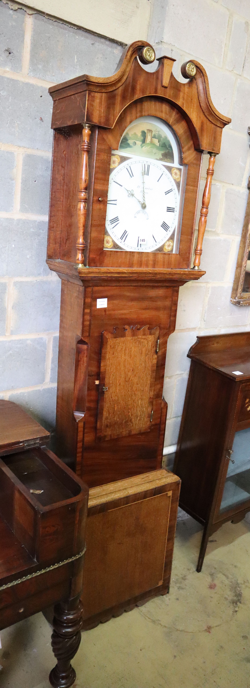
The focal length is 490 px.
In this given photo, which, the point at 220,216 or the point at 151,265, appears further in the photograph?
the point at 220,216

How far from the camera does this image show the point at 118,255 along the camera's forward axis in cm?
128

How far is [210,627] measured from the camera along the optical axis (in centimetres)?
162

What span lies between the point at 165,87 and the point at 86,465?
106cm

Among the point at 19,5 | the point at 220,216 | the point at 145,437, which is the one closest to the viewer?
the point at 19,5

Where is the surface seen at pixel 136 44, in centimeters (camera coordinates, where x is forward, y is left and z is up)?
(114, -3, 70)

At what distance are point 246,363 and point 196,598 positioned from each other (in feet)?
2.91

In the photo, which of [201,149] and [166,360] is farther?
[166,360]

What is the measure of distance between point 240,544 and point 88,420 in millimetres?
1079

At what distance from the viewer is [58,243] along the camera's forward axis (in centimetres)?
136

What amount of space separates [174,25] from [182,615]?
1.93 metres

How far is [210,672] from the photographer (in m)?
1.46

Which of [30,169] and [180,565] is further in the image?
[180,565]

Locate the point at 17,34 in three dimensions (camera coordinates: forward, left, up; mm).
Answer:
(1237, 275, 789)

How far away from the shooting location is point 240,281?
6.52 ft

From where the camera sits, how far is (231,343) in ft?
6.75

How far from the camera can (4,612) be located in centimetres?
95

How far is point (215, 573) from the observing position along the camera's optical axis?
188 centimetres

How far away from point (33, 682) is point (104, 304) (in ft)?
3.55

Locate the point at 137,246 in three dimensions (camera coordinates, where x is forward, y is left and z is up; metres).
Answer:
(1.33, -0.03, 0.27)

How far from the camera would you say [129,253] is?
1.31 metres

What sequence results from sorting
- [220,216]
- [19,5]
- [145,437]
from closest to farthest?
[19,5]
[145,437]
[220,216]

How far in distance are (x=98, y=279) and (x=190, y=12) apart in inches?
38.8
